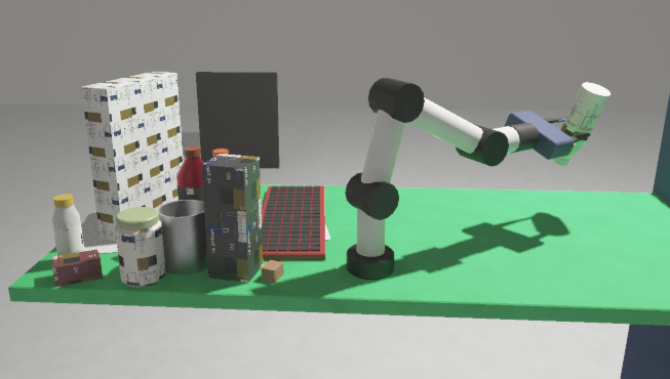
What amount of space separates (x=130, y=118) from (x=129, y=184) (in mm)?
123

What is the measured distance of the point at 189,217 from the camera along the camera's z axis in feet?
3.169

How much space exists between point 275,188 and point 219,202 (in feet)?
1.374

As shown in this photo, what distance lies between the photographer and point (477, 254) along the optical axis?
1.077m

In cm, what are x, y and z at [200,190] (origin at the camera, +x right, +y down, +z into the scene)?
(-24.8, 0.1, 110.4)

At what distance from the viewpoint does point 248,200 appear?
0.937 m

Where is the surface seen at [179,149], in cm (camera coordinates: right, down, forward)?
(-32.0, -8.3, 122.5)

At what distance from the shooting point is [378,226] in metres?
0.970

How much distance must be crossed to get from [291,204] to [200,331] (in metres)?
0.992

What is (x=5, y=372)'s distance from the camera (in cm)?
183.8

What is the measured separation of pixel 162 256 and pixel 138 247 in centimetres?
5.2

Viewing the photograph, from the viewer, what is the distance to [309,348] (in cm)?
197.2

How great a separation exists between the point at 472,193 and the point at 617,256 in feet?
1.227

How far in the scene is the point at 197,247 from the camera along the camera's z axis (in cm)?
99.0

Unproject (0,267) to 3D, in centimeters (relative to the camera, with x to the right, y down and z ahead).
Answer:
(-140.0, 32.9, 249.2)

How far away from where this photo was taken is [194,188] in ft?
3.607

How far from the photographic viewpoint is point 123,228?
3.024ft

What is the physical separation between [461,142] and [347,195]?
0.686ft
